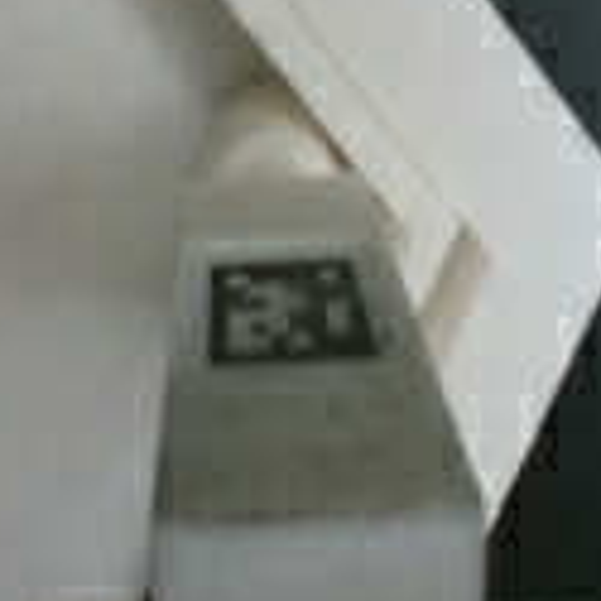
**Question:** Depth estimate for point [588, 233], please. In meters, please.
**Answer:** 0.148

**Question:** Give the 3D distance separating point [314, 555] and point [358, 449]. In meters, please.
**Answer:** 0.008

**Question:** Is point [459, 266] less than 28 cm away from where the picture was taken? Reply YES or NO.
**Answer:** YES

